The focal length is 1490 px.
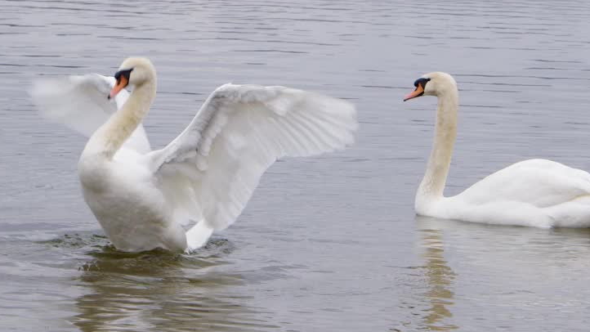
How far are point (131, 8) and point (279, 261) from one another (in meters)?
26.8

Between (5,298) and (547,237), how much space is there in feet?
16.8

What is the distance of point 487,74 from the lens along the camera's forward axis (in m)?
25.1

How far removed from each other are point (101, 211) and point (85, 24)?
2172 centimetres

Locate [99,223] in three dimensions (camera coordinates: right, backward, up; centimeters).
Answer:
(-157, -1188, -46)

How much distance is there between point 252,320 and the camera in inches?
387

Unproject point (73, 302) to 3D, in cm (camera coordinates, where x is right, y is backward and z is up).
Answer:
(-151, -1009, -93)

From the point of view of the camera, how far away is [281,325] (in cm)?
971

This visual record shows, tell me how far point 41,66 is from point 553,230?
1276 cm

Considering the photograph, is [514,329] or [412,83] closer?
[514,329]

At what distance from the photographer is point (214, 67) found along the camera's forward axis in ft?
80.9

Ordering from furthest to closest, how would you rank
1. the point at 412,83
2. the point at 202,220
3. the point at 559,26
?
1. the point at 559,26
2. the point at 412,83
3. the point at 202,220

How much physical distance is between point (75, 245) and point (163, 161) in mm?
1272

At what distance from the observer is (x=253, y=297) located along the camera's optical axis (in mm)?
10432

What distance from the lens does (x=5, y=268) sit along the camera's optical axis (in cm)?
1092

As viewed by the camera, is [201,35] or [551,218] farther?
[201,35]

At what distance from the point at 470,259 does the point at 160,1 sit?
97.1ft

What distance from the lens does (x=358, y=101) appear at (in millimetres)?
20997

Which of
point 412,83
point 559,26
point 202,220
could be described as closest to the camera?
point 202,220

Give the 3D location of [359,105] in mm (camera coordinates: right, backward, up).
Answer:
(886, -20589, 830)

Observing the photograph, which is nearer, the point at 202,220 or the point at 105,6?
the point at 202,220

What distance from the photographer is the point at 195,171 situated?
11.3 m

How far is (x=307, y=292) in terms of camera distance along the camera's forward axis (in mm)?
10630
